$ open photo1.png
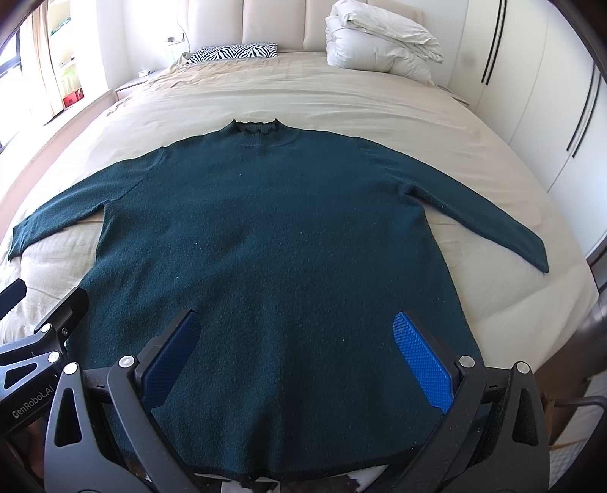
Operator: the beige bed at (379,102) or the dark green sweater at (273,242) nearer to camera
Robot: the dark green sweater
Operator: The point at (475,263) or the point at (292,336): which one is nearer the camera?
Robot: the point at (292,336)
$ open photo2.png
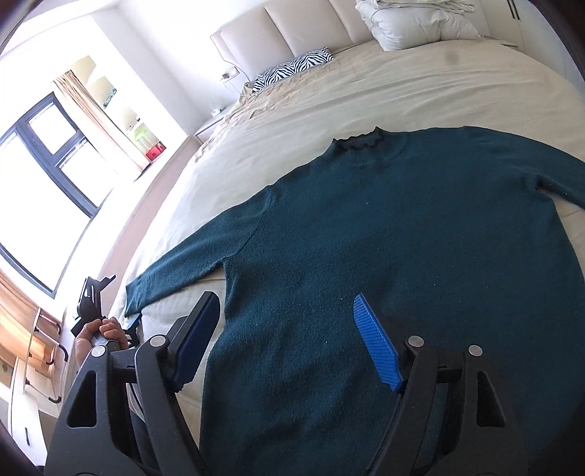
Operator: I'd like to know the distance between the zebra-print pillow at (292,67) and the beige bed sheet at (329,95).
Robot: about 87.6 cm
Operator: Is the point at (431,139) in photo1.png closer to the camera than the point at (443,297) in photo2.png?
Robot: no
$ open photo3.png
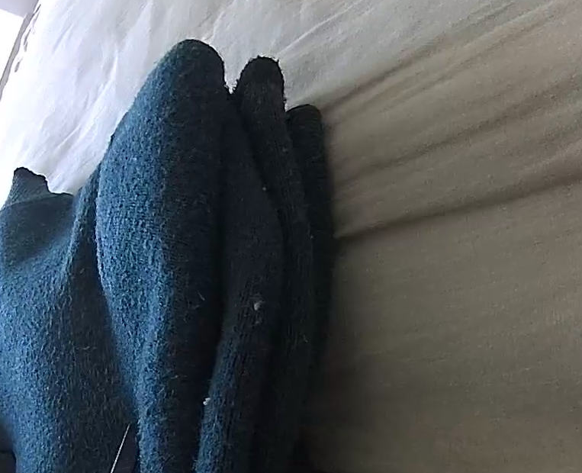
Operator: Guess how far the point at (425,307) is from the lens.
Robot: about 9.4 cm
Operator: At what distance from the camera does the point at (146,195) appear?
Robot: about 10.3 cm
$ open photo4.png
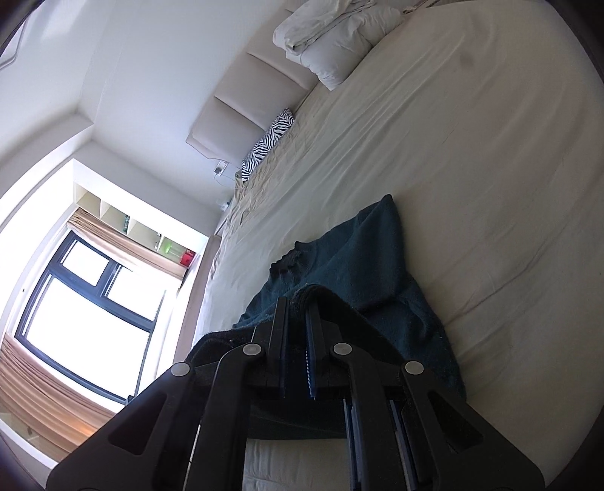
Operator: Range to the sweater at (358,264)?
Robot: about 32.5 cm
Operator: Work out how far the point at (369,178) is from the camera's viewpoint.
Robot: about 42.2 cm
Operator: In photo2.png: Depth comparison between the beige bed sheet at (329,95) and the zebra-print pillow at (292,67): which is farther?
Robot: the zebra-print pillow
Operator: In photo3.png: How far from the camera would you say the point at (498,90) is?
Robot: about 9.5 cm
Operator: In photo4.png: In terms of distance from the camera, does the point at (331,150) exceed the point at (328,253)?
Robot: yes
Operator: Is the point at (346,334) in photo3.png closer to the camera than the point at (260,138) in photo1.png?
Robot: yes
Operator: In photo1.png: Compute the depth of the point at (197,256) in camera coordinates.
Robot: about 25.6 cm
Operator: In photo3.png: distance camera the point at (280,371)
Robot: about 9.1 cm
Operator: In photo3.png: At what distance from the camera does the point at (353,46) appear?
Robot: about 13.1 cm
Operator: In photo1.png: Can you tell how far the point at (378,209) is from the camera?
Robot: about 31.4 cm
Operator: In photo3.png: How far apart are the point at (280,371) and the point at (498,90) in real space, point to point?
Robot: about 7.7 cm
